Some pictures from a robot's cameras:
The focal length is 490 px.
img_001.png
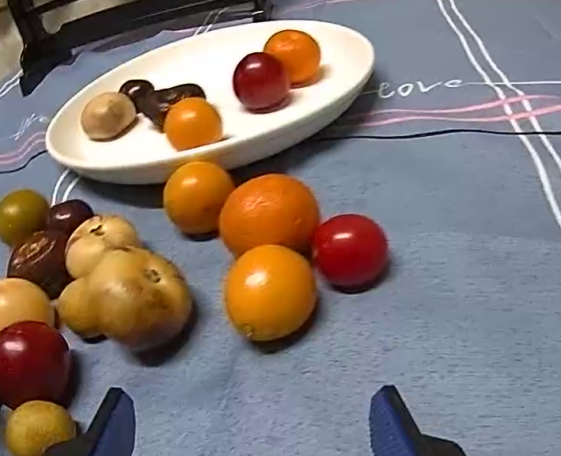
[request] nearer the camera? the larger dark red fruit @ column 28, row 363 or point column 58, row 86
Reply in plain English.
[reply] For the larger dark red fruit @ column 28, row 363 versus point column 58, row 86, closer to the camera is the larger dark red fruit @ column 28, row 363.
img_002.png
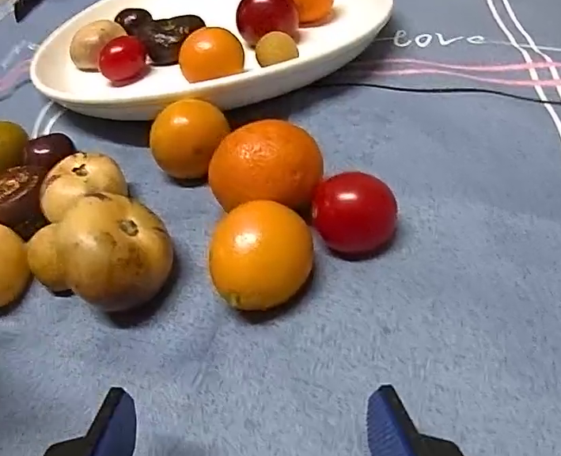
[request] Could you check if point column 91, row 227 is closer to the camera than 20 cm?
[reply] yes
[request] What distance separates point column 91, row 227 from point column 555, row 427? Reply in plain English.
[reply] The 3D distance between point column 91, row 227 and point column 555, row 427 comes to 16.4 cm.
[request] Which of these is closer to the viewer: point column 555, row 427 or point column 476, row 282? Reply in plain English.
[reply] Checking point column 555, row 427 against point column 476, row 282, the one with less depth is point column 555, row 427.
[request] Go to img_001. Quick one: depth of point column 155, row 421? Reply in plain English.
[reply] Point column 155, row 421 appears at a camera distance of 16.6 cm.
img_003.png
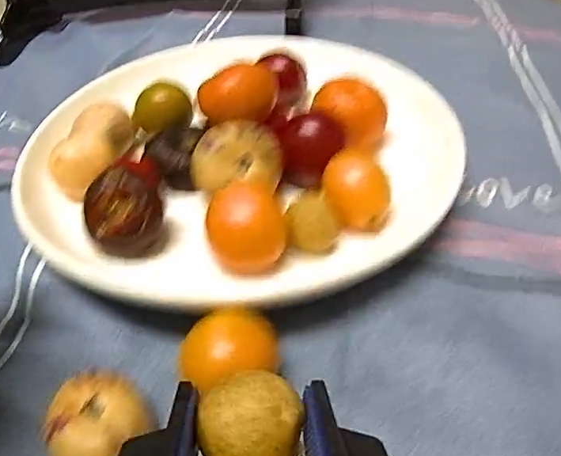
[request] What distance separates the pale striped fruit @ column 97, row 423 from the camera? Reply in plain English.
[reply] The pale striped fruit @ column 97, row 423 has a depth from the camera of 14.6 cm.
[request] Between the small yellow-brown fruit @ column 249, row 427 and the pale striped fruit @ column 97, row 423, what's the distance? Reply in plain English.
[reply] The distance of the small yellow-brown fruit @ column 249, row 427 from the pale striped fruit @ column 97, row 423 is about 7.7 cm.
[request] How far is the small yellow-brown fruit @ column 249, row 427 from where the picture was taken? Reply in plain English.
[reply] Measured from the camera, the small yellow-brown fruit @ column 249, row 427 is 9.7 cm away.
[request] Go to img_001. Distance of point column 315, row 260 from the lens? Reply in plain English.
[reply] Point column 315, row 260 is at a depth of 20.2 cm.
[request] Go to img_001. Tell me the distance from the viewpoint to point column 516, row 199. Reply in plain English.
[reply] Point column 516, row 199 appears at a camera distance of 22.6 cm.
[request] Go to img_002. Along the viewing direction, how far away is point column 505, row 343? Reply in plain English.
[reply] The distance between the lens and point column 505, row 343 is 14.7 cm.
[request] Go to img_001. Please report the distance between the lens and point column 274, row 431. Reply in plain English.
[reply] The depth of point column 274, row 431 is 15.7 cm.
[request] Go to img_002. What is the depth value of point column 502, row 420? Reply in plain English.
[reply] The scene depth at point column 502, row 420 is 12.8 cm.
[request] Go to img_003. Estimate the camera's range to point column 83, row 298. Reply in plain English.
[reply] The range from the camera to point column 83, row 298 is 21.7 cm.
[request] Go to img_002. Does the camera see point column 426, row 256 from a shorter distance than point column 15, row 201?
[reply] yes
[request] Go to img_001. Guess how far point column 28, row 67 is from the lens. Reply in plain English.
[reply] From the lens, point column 28, row 67 is about 60.6 cm away.
